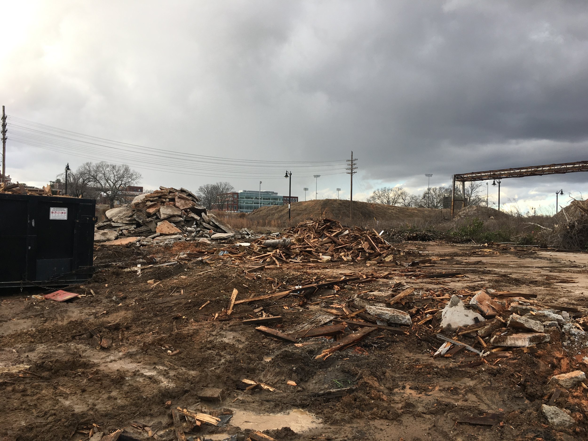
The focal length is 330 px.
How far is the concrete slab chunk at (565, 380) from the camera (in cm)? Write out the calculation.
Edges: (550, 382), (585, 374)
Physical size ≈ 35.6 cm
Size in the image = √((585 - 550)² + (382 - 374)²) = 36 px
Depth = focal length × physical size / size in the image = 330 × 35.6 / 36 = 326.3 cm
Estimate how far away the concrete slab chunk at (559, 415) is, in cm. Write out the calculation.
Edges: (542, 404), (572, 425)
Physical size ≈ 32.3 cm
Size in the image = √((572 - 542)² + (425 - 404)²) = 37 px
Depth = focal length × physical size / size in the image = 330 × 32.3 / 37 = 288.1 cm
